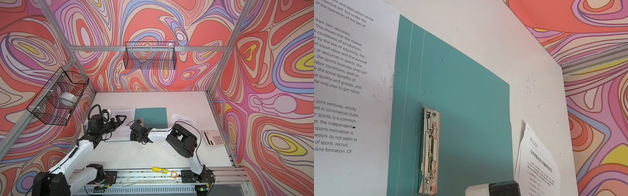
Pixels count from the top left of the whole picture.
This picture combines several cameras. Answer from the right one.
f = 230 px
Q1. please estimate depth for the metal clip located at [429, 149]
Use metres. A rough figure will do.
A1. 0.28 metres

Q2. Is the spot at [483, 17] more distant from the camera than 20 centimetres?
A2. Yes

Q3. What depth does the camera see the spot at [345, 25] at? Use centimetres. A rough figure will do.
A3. 24 centimetres

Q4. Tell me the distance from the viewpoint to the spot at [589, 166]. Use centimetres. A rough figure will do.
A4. 79 centimetres

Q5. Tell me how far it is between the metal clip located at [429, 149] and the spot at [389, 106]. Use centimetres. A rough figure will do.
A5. 7 centimetres

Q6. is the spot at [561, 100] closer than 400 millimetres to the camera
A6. No

